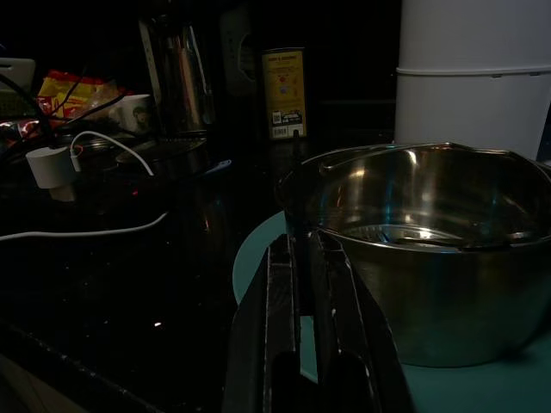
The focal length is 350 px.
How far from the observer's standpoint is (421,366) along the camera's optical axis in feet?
0.494

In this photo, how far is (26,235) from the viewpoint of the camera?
0.297 m

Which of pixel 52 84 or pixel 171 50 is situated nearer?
pixel 171 50

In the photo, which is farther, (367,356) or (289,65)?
(289,65)

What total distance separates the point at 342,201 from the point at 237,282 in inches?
3.41

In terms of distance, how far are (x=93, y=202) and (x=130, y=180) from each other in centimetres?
5.4

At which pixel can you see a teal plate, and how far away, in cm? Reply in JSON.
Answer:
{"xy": [482, 387], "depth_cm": 13.7}

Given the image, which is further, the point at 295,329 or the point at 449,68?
the point at 449,68

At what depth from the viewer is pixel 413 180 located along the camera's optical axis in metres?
0.237

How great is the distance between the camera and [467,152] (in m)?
0.217

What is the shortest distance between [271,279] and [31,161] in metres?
0.320

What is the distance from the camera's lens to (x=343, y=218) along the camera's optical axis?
0.234 m

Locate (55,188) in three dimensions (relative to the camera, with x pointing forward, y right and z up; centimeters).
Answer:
(32.3, -20.8, 1.5)

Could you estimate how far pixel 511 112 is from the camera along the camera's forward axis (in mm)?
331

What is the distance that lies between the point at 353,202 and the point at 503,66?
0.220 m

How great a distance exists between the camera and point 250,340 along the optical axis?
6.7 cm

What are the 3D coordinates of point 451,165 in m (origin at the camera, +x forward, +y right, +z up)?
(0.225, 0.113, 0.025)

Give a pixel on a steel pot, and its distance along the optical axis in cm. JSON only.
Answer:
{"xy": [430, 250], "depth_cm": 12.6}

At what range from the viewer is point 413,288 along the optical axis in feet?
0.444
